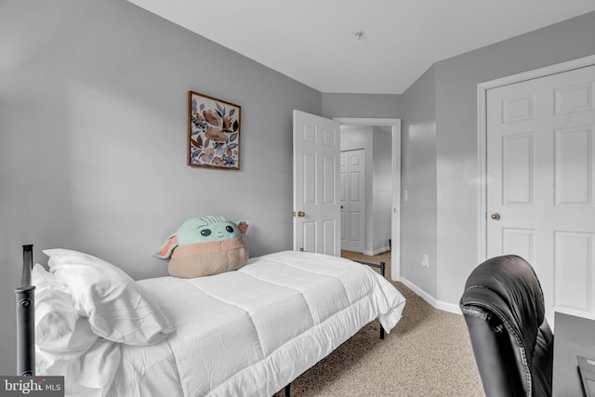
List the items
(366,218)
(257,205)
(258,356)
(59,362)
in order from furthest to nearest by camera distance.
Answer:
(366,218) → (257,205) → (258,356) → (59,362)

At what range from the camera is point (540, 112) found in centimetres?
231

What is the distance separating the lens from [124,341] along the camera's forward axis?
96 centimetres

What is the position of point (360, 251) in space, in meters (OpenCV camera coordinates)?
(1.25, 1.05, 5.42)

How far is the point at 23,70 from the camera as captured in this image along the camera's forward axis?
154 cm

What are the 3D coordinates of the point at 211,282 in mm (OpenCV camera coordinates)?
(-554, 539, 1760)

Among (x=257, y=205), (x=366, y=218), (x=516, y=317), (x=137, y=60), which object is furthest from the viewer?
(x=366, y=218)

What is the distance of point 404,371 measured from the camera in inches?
69.8

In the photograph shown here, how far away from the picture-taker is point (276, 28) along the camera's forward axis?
2.27 m

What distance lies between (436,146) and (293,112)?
1.56 metres

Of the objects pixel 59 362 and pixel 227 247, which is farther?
pixel 227 247

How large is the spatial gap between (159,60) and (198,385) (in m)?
2.15

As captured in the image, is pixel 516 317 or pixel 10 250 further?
pixel 10 250

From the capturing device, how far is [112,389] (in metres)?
0.91

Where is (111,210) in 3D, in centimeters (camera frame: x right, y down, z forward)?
(-126, 8, 184)

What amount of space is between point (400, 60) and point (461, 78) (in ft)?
2.03

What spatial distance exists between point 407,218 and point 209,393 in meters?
3.03

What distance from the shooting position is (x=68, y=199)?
5.50 ft

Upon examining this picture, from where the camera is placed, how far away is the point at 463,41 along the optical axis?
2.47 m

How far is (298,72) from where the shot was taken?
3.06 m

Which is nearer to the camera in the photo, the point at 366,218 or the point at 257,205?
the point at 257,205

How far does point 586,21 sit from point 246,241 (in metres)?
3.30

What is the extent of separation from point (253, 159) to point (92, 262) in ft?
6.04
